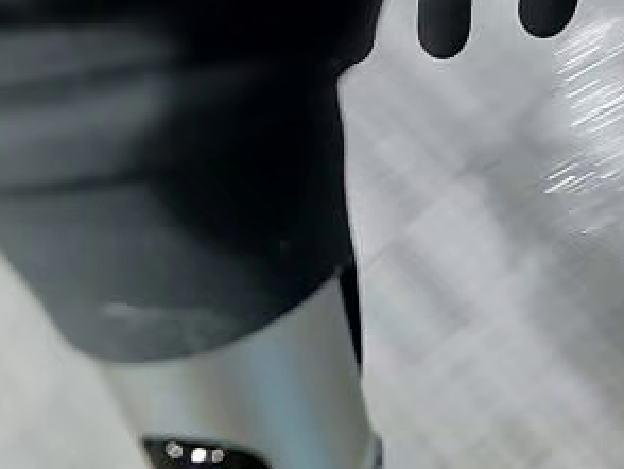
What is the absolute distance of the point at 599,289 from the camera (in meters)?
0.56

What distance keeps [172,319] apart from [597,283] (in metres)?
0.55

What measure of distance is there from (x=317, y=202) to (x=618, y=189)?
552 millimetres

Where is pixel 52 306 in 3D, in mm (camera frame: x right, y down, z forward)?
(-30, 8, 82)

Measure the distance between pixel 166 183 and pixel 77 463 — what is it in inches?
35.81

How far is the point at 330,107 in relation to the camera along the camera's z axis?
7.0 centimetres

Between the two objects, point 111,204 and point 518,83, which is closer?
point 111,204

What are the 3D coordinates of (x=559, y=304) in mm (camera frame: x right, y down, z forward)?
(221, 63, 572)

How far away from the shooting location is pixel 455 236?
60.9cm

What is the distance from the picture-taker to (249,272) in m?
0.07

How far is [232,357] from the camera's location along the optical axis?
0.08m

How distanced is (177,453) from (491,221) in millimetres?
535

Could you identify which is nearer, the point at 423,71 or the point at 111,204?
the point at 111,204

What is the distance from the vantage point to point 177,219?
69 millimetres

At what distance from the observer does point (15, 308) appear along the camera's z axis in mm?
905

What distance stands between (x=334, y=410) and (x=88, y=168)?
0.164 feet

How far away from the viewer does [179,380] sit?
0.272ft

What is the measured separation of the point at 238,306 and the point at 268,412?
19mm

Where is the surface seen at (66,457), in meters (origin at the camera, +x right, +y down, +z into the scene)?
(-0.300, 0.270, 0.897)

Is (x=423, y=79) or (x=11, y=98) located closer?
(x=11, y=98)

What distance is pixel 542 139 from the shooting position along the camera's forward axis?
1.895 feet
